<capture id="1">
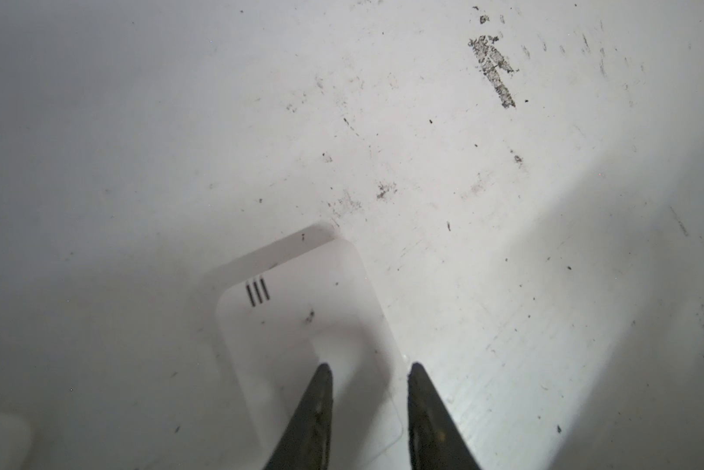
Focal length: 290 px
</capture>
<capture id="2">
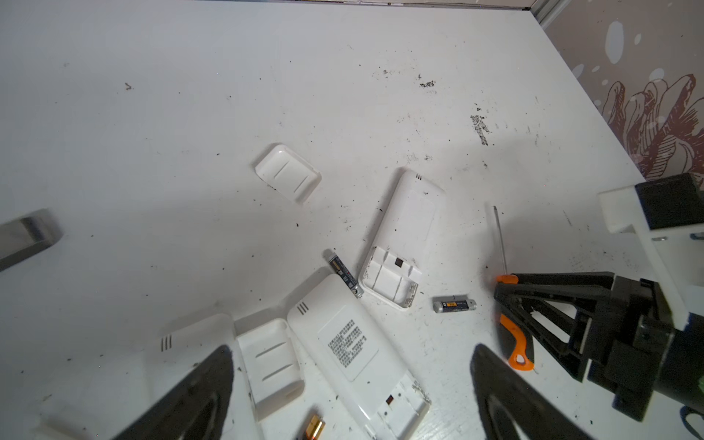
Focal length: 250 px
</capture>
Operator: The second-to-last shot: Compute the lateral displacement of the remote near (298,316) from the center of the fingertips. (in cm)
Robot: That's 2.4 centimetres left.
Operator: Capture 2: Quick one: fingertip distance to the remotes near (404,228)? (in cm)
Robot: Close to 15.7 centimetres.
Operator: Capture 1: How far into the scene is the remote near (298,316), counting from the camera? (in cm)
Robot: The depth is 10.4 centimetres.
